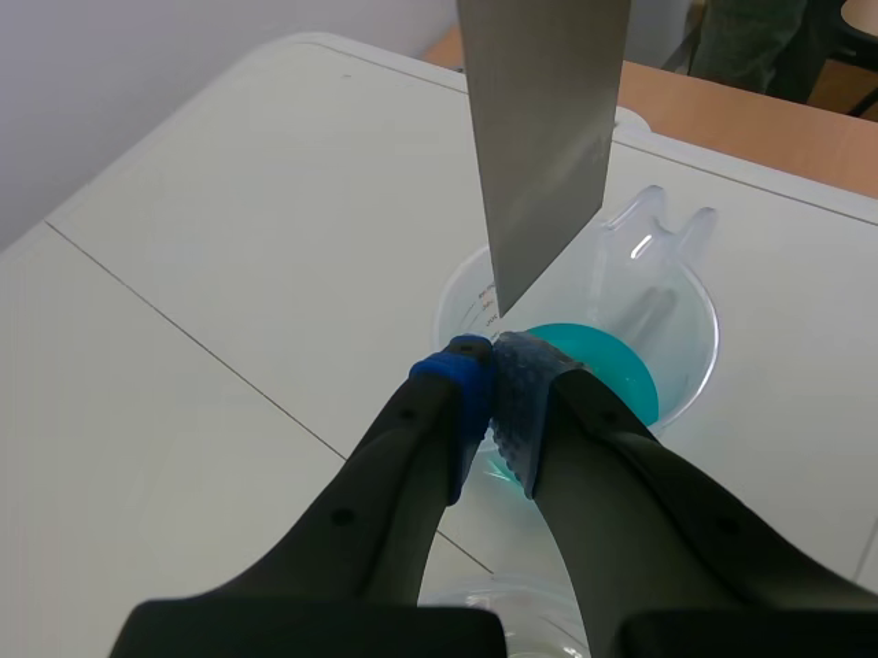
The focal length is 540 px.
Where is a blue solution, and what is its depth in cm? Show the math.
Position in the image: (590, 346)
Edges: (558, 324), (657, 402)
Apparent size = √((657 - 558)² + (402 - 324)²) = 126 px
Real size ≈ 5.7 cm
Depth = focal length × real size / apparent size = 540 × 5.7 / 126 = 24.4 cm
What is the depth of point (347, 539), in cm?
6.6
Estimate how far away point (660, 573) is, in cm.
6.9
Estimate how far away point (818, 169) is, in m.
0.570
